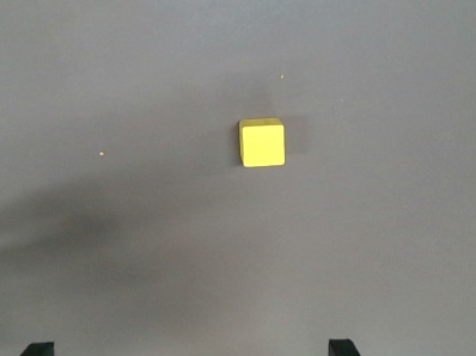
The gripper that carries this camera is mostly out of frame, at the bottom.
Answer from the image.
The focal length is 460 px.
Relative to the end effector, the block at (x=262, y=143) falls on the right.
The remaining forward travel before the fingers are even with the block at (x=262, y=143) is 0.39 metres.
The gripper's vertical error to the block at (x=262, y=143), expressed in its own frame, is 0.06 metres up.
